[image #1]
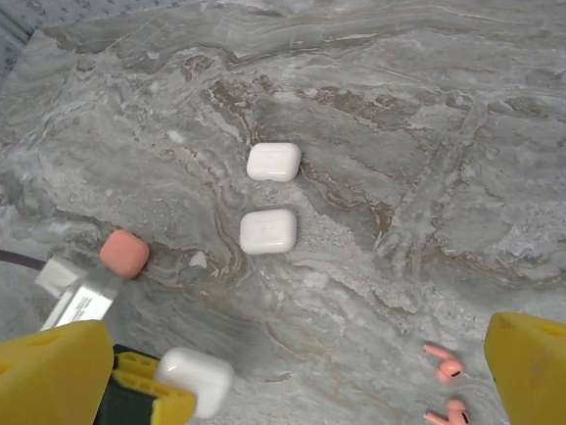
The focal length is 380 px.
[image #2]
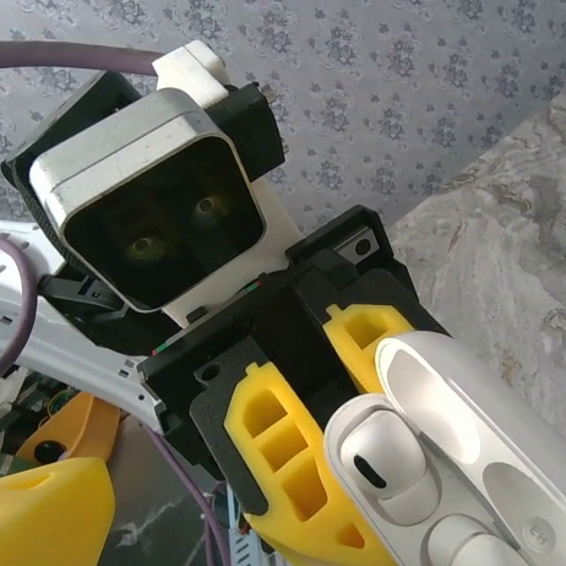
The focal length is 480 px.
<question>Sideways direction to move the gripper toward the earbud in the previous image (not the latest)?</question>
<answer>right</answer>
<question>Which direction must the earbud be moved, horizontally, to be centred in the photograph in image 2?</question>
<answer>left</answer>
